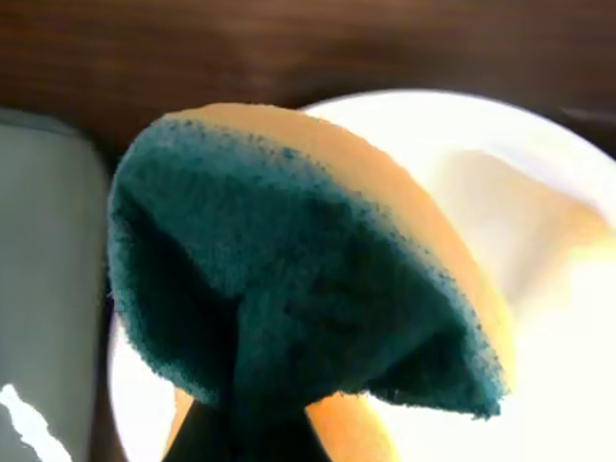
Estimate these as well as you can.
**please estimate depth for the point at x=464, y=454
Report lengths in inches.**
7 inches

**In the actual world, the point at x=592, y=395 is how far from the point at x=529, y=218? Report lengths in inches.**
3 inches

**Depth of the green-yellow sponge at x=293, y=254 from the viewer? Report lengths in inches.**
3 inches

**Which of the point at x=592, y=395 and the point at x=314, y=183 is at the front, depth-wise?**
the point at x=314, y=183

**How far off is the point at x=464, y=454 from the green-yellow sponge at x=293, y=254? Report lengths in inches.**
6 inches

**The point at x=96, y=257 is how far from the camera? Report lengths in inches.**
7 inches

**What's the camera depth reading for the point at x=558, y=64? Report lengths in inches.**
7 inches

